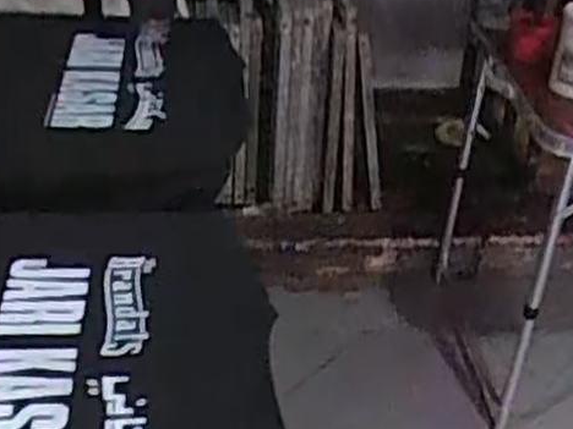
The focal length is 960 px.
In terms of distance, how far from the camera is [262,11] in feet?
5.48

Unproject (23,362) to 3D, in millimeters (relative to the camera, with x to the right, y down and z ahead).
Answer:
(-184, 103, 687)

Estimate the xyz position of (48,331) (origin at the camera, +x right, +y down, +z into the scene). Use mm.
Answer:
(-174, 86, 717)

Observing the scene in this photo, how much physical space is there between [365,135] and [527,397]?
28.42 inches

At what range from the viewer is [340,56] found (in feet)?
6.76

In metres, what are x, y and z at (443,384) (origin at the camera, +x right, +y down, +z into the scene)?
(0.306, 0.330, 1.876)

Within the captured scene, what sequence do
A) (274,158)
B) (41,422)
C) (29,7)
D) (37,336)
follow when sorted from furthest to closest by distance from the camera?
(274,158)
(29,7)
(37,336)
(41,422)

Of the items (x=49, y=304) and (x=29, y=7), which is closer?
(x=49, y=304)

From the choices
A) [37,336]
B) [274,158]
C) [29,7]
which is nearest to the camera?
[37,336]

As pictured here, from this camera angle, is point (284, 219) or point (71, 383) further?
point (284, 219)

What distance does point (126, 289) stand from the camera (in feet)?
2.50

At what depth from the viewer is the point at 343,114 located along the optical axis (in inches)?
85.89

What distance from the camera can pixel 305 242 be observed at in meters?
2.32

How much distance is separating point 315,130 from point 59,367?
1517 mm

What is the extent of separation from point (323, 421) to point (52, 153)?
91.2 centimetres

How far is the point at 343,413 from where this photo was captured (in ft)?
5.82

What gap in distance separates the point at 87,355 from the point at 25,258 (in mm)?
124

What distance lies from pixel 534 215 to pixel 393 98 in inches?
21.52

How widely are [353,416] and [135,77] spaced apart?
0.92 meters

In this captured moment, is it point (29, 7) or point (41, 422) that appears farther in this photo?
point (29, 7)

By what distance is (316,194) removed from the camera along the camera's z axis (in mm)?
2296

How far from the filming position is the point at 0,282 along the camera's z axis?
76.5cm

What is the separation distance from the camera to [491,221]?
253.0cm
